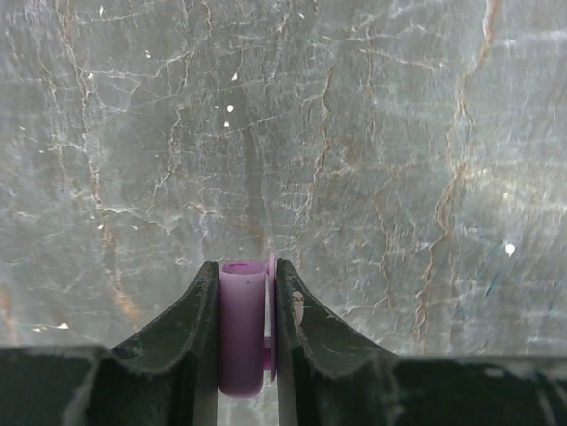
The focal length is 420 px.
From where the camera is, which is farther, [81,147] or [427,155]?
[81,147]

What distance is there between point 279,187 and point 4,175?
0.163 meters

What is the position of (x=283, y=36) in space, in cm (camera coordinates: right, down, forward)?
(0.0, -7.1, 16.9)

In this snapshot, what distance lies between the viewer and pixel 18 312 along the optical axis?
265 millimetres

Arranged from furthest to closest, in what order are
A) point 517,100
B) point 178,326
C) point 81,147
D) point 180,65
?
point 81,147
point 180,65
point 517,100
point 178,326

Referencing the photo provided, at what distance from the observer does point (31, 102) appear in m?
0.206

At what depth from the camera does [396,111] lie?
0.169 meters

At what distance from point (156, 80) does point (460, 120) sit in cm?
13.1

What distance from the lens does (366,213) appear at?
0.612ft

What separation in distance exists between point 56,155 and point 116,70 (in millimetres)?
61

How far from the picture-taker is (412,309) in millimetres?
198

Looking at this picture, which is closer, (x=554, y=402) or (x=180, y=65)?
(x=554, y=402)

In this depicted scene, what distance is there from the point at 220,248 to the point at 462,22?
0.462 feet

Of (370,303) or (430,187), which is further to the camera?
(370,303)

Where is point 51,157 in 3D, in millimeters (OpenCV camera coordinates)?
(-125, -30, 215)

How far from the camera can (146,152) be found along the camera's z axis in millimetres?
201

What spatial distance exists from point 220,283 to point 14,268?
20.4 centimetres

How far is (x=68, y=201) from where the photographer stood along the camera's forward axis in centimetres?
22.3

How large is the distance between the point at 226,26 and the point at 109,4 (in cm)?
5.7

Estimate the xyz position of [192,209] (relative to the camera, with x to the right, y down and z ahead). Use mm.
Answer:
(-46, -2, 206)

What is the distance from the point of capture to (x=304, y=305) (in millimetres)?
102

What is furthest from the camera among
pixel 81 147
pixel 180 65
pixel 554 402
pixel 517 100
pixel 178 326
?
pixel 81 147

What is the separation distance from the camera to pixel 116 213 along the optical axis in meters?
0.218
